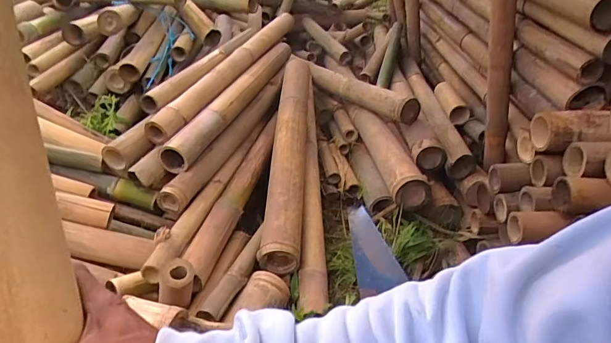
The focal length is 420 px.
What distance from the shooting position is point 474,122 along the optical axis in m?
1.166

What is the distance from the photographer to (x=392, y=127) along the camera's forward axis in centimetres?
128.4

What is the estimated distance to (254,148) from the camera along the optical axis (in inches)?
44.56

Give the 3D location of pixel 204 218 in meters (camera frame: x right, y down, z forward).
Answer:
(-0.213, 0.099, 0.887)

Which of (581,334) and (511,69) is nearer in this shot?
(581,334)

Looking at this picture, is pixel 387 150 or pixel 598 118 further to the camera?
pixel 387 150

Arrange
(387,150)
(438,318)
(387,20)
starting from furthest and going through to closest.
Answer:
1. (387,20)
2. (387,150)
3. (438,318)

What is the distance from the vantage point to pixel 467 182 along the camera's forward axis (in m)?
1.062

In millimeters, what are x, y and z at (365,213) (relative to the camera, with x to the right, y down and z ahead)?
(157, 112, 1113)

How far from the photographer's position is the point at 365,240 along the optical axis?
1.016 meters

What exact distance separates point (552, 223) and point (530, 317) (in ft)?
1.549

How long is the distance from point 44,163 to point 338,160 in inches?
39.09

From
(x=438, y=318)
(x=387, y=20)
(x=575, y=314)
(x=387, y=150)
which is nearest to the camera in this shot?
(x=575, y=314)

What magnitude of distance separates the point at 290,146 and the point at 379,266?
0.364 metres

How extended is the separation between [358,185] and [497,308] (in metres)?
0.880

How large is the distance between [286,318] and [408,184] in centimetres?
71.5

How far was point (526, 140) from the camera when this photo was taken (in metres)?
0.758

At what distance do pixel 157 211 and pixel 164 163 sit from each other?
0.121m

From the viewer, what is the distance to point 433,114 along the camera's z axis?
1.344 meters

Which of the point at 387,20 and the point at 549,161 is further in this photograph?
the point at 387,20

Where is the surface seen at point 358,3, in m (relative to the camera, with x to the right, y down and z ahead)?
(0.260, -0.820, 2.054)

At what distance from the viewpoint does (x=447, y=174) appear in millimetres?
1087

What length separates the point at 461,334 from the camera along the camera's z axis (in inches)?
11.82
